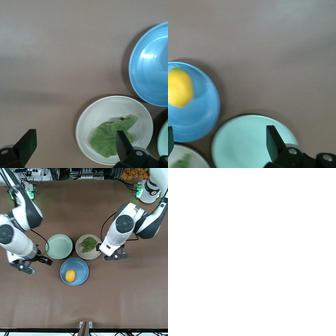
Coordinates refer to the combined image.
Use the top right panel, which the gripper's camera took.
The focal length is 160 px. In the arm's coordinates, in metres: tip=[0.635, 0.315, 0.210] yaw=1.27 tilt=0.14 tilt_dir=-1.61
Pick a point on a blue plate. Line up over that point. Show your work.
Blue plate: pixel (201, 123)
Spot straight below the gripper: (236, 82)
Offset right in the image: about -0.085 m
Offset up in the image: about -0.100 m
Image right, in the arm's axes = (cos(yaw), sin(yaw)) = (cos(1.27), sin(1.27)) = (0.296, 0.955)
Image up, in the arm's axes = (-sin(yaw), cos(yaw)) = (-0.955, 0.296)
Move = offset right * image right + offset up * image up = -0.085 * (0.296, 0.955) + (-0.100) * (-0.955, 0.296) = (0.070, -0.111) m
Target = tip + move = (0.635, 0.315) + (0.070, -0.111) = (0.705, 0.204) m
Distance to move = sqrt(0.070^2 + (-0.111)^2) = 0.131 m
Already lined up (within 0.02 m)? 0.131 >= 0.02, so no
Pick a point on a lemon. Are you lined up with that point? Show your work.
Lemon: pixel (178, 87)
Spot straight below the gripper: (236, 82)
Offset right in the image: about -0.112 m
Offset up in the image: about 0.003 m
Image right, in the arm's axes = (cos(yaw), sin(yaw)) = (cos(1.27), sin(1.27)) = (0.296, 0.955)
Image up, in the arm's axes = (-sin(yaw), cos(yaw)) = (-0.955, 0.296)
Move = offset right * image right + offset up * image up = -0.112 * (0.296, 0.955) + 0.003 * (-0.955, 0.296) = (-0.036, -0.106) m
Target = tip + move = (0.635, 0.315) + (-0.036, -0.106) = (0.599, 0.209) m
Distance to move = sqrt((-0.036)^2 + (-0.106)^2) = 0.112 m
Lined up (within 0.02 m)? 0.112 >= 0.02, so no
